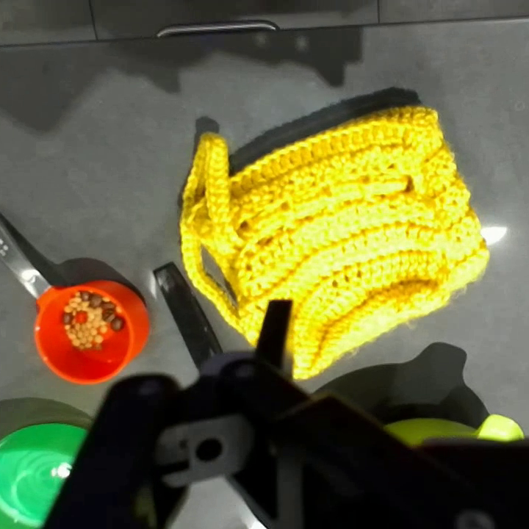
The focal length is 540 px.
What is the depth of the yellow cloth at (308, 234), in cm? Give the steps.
True size: about 18.9 cm
Edge pixels: (192, 282), (457, 173)
Size in the image = sqrt((457 - 192)^2 + (282 - 173)^2) = 287 px
Depth = focal length * true size / size in the image = 540 * 18.9 / 287 = 35.6 cm
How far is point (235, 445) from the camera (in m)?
0.115
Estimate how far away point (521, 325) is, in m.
0.430
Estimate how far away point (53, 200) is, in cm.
34.5
